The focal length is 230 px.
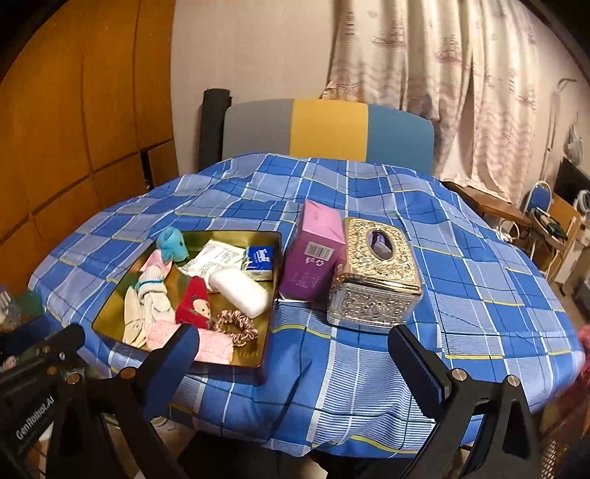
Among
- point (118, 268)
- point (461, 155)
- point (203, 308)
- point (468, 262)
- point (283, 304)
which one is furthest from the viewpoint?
point (461, 155)

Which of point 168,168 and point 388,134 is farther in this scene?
point 168,168

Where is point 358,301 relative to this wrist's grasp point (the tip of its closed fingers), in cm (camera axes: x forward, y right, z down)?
(14.9, 8.2, 2.0)

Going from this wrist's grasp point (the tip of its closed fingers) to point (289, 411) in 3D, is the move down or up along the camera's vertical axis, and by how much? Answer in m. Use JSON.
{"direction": "down", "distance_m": 0.135}

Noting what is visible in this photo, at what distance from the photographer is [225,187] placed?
738mm

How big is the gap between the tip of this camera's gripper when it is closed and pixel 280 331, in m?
0.186

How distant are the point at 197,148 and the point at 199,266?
1366 millimetres

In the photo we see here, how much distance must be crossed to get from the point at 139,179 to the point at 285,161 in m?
0.905

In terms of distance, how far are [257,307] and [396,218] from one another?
0.528 m

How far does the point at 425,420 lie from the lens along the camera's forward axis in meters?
0.194

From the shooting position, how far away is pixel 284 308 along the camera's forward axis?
34.2 centimetres

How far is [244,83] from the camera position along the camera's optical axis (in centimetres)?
106.5

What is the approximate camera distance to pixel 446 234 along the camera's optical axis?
0.568m

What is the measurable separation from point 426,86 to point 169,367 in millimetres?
1424

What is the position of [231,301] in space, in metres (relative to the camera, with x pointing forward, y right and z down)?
(0.319, -0.090, 0.065)

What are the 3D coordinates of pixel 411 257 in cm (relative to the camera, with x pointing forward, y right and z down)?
(29.9, 17.1, -0.1)

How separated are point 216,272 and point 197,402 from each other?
19.6 cm

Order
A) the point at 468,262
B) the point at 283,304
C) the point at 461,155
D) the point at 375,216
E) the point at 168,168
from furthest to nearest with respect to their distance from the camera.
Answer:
the point at 168,168 → the point at 461,155 → the point at 375,216 → the point at 468,262 → the point at 283,304

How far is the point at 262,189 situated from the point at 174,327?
1.916 ft

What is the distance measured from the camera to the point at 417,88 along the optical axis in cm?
84.5

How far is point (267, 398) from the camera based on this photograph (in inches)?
9.28

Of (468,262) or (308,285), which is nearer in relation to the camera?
(308,285)

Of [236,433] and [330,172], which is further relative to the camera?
[330,172]

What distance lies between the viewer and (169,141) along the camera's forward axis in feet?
4.120

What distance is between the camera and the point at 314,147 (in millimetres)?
1019

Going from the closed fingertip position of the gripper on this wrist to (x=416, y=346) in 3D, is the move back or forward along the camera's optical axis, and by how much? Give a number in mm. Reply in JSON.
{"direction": "back", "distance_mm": 47}

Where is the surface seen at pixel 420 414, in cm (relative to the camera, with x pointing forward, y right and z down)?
(20.1, 16.1, 19.8)
